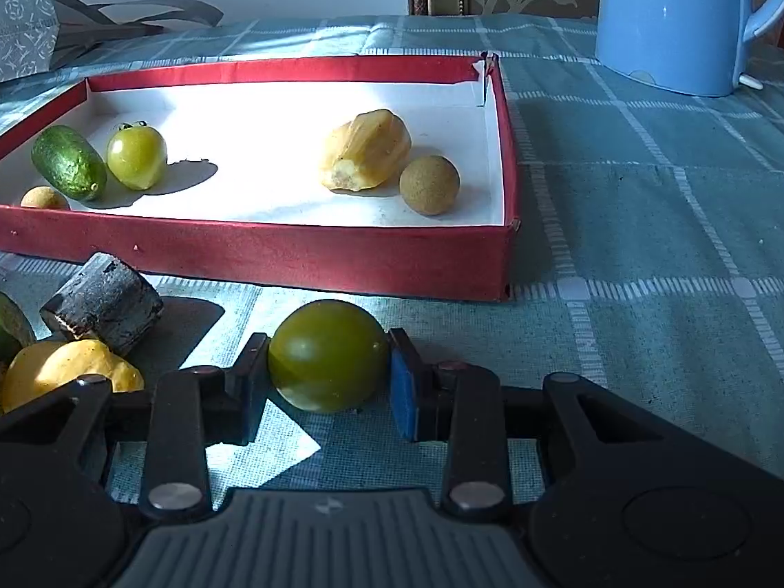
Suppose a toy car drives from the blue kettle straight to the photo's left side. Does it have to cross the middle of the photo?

yes

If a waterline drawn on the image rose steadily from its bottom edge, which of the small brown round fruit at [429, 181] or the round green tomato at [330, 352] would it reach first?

the round green tomato

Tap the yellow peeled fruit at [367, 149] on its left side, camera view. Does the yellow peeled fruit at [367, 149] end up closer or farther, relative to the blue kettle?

closer

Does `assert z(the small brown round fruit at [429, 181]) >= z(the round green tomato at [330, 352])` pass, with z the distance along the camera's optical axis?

yes

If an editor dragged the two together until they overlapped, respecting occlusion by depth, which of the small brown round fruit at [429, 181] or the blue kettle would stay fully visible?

the small brown round fruit

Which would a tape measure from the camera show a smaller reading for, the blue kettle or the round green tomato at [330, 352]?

the round green tomato

